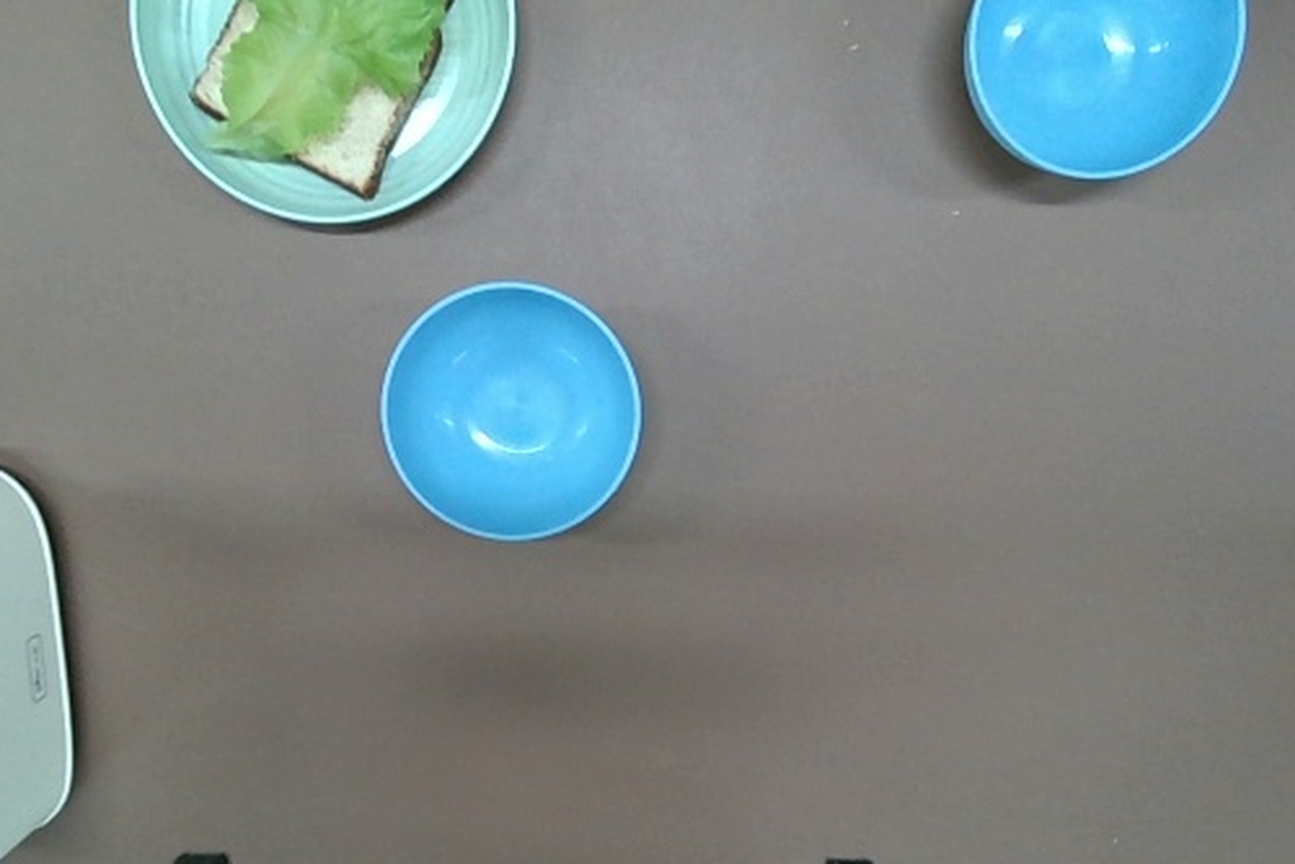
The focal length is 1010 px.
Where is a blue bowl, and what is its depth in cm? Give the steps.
Pixel: (1107, 32)
Opposite edges: (968, 32), (1244, 32)
Size in pixels = 1244 - 968 = 276 px
Actual size ≈ 13.5 cm
Distance = focal length · actual size / size in pixels = 1010 · 13.5 / 276 = 49.4 cm
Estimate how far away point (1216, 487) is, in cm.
57.3
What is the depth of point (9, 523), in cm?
55.4
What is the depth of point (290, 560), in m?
0.59
